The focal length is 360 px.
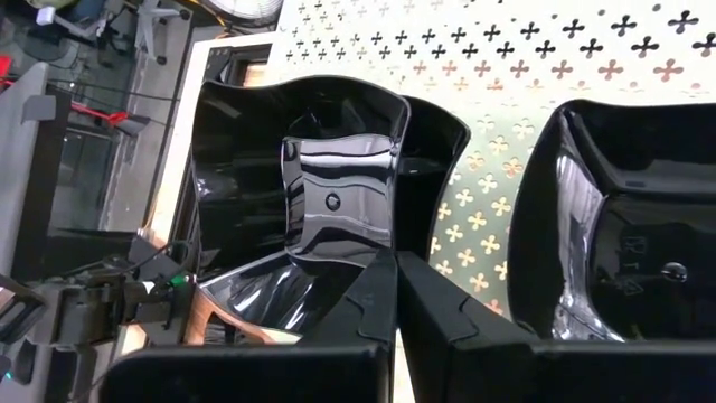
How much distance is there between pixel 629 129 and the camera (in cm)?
10.5

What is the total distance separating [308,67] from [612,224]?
0.18m

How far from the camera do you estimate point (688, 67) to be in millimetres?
113

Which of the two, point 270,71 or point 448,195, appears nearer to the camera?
point 448,195

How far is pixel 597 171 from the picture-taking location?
11.3 centimetres

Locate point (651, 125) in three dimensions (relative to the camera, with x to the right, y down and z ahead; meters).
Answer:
(0.081, -0.022, 0.102)

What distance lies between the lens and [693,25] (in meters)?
0.11

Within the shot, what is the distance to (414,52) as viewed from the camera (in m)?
0.18

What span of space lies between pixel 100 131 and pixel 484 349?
147.97 inches

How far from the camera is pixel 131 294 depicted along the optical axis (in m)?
0.48

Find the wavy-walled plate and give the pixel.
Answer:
(324, 191)

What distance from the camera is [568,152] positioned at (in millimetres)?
113

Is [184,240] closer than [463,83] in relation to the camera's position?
No

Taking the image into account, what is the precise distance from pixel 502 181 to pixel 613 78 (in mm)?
51

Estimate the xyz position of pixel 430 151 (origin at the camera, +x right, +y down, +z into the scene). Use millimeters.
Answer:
(22, -17, 124)

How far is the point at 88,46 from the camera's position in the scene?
305.3 centimetres

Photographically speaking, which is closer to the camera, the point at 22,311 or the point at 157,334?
the point at 22,311

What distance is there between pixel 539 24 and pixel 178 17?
10.912 feet
